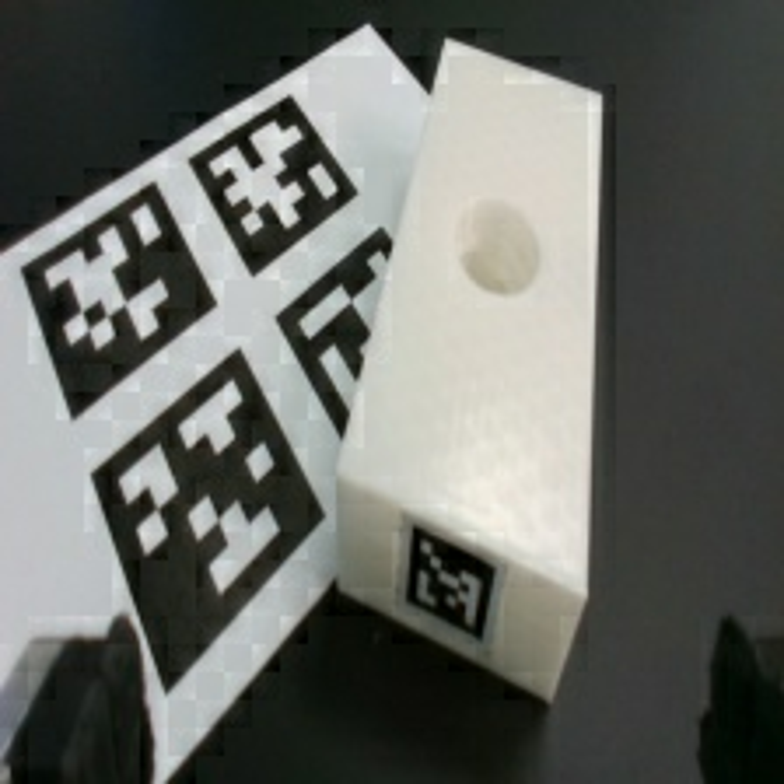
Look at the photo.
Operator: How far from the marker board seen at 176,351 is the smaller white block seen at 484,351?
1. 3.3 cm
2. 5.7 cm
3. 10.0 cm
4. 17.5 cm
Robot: 3
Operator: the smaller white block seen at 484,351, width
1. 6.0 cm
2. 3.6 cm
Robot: 1
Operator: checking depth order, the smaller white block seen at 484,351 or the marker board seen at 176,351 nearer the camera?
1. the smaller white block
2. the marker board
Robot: 1
